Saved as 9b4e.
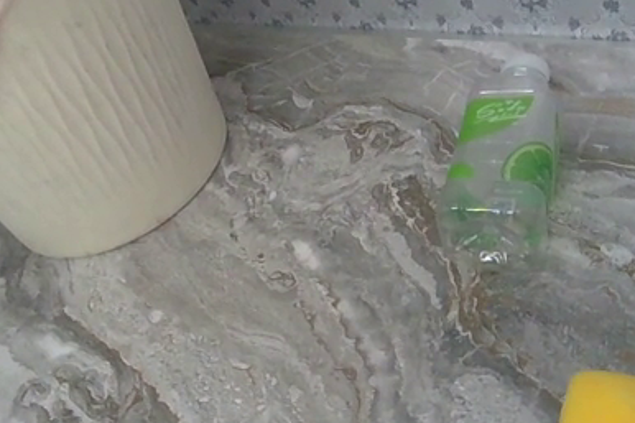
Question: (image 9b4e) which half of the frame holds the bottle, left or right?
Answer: right

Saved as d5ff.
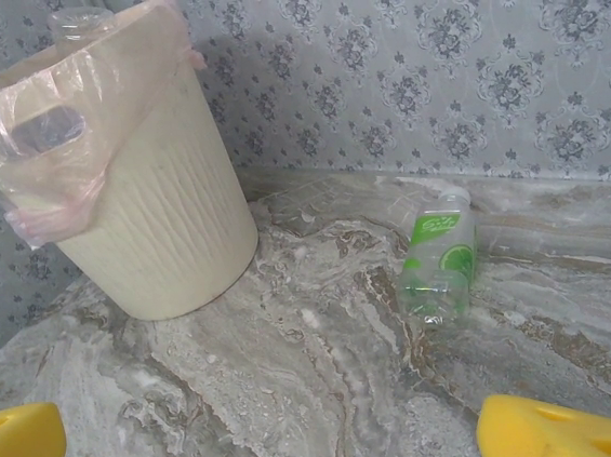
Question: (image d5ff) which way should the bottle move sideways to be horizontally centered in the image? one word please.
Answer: left

